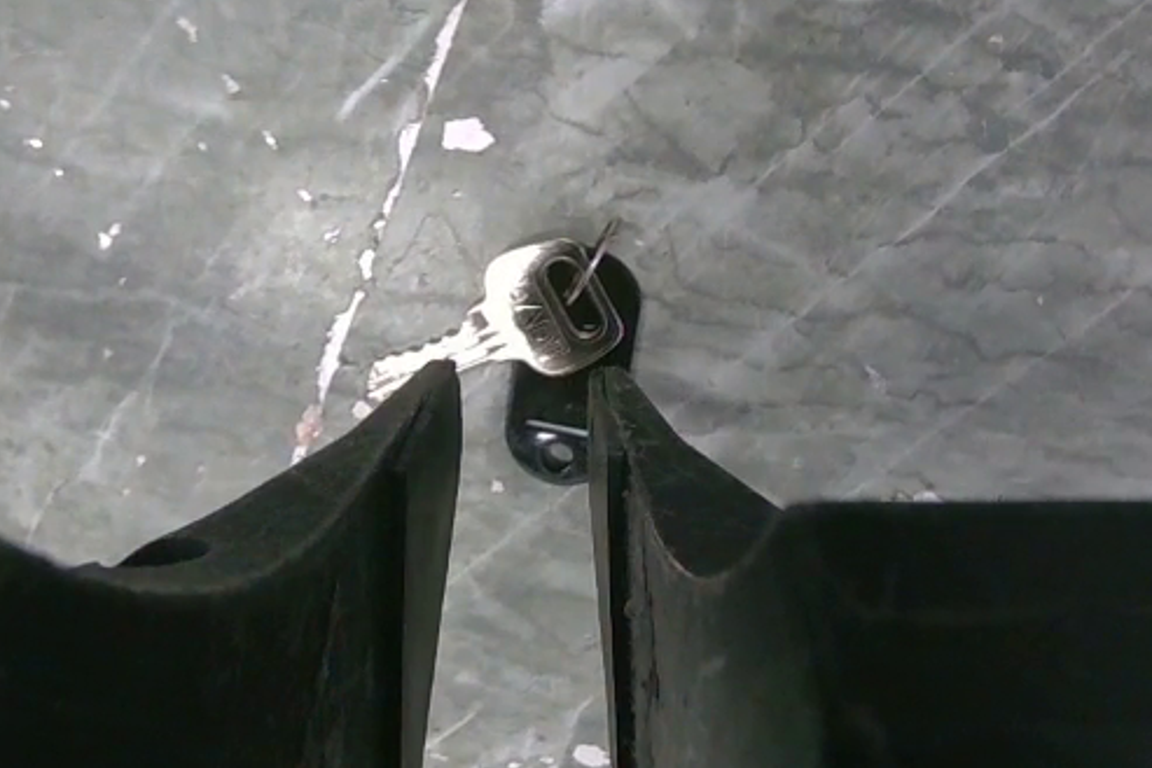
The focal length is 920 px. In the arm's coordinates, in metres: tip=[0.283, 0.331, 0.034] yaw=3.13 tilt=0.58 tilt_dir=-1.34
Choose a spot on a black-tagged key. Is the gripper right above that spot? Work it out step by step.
Black-tagged key: at (554, 309)
Spot straight below the gripper: (559, 329)
Offset right in the image ≈ -0.001 m
Offset up in the image ≈ 0.004 m
Image right, in the arm's axes = (cos(yaw), sin(yaw)) = (cos(3.13), sin(3.13)) = (-1.000, 0.012)
Image up, in the arm's axes = (-sin(yaw), cos(yaw)) = (-0.012, -1.000)
Move = offset right × image right + offset up × image up = -0.001 × (-1.000, 0.012) + 0.004 × (-0.012, -1.000) = (0.001, -0.004) m
New position = tip + move = (0.283, 0.331) + (0.001, -0.004) = (0.284, 0.327) m
Distance to move = √(0.001² + (-0.004)²) = 0.004 m
Lined up (within 0.02 m)? 0.004 < 0.02, so yes
